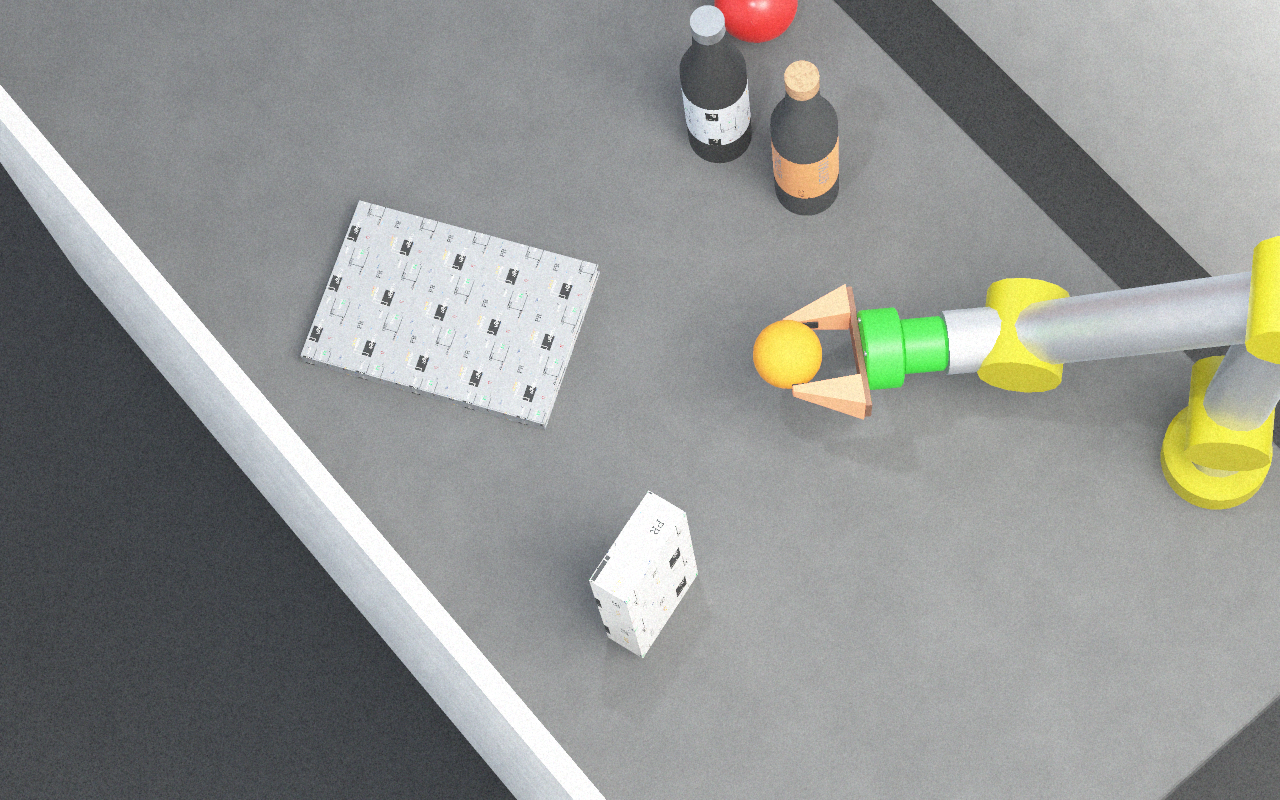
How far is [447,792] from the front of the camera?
3234 millimetres

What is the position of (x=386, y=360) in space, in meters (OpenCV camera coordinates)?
(-0.233, -0.036, 2.568)

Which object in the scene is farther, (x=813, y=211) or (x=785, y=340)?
(x=813, y=211)

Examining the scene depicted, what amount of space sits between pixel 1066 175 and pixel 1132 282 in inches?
6.33

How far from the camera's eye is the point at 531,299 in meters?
2.577

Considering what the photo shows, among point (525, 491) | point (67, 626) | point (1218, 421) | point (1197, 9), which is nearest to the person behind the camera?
point (1218, 421)

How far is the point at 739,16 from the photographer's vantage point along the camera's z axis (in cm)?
261.2

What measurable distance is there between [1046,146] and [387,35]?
41.62 inches

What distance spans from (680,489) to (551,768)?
326mm

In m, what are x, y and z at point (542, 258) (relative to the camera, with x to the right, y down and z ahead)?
(-0.090, -0.131, 2.590)

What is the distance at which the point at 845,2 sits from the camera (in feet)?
11.605

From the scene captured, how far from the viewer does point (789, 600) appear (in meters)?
2.481

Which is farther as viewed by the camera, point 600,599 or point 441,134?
point 441,134

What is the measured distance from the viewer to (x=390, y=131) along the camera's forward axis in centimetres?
266.6

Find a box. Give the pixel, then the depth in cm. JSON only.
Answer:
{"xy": [645, 574], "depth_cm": 230.9}

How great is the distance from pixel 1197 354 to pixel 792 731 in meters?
1.104

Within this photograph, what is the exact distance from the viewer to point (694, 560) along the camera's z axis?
245.2 cm

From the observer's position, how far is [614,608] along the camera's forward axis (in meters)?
2.350
